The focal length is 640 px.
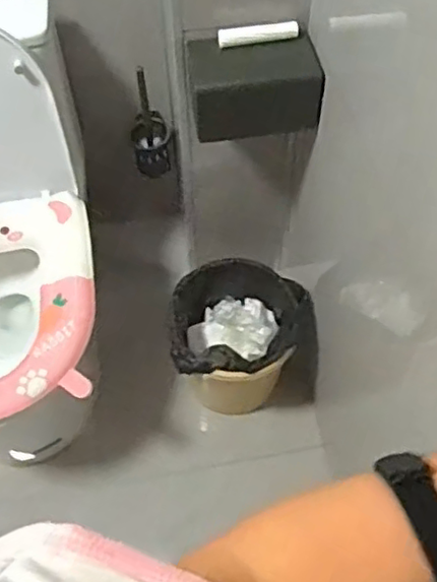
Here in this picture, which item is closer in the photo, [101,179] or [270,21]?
[270,21]

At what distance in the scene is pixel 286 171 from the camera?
4.335 ft

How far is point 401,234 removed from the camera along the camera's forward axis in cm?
126.7

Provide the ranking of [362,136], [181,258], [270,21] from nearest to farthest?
1. [270,21]
2. [362,136]
3. [181,258]

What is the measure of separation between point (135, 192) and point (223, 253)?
36.8cm

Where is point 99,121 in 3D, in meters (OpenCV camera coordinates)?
(-0.290, -0.413, 1.518)

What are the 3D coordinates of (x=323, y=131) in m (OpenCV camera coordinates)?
(0.202, -0.306, 1.192)

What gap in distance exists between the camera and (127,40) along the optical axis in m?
1.44

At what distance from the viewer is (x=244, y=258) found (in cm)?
145.5

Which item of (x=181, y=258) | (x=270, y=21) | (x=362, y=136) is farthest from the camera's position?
(x=181, y=258)

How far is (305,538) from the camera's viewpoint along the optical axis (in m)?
0.31

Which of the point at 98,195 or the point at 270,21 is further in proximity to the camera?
the point at 98,195

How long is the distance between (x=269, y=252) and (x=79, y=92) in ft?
1.90

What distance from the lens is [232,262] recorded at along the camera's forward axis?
1.42m

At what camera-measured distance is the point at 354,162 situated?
47.97 inches

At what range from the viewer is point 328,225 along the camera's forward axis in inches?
52.19

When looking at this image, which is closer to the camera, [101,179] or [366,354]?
[366,354]

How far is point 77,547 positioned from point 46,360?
0.88m

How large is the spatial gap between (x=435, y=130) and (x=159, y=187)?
2.609 ft

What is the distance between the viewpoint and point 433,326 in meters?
1.27

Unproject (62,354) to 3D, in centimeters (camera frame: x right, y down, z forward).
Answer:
(-26.3, 10.3, 112.0)

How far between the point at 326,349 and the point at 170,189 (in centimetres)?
60.7

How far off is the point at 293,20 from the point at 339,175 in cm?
35.2
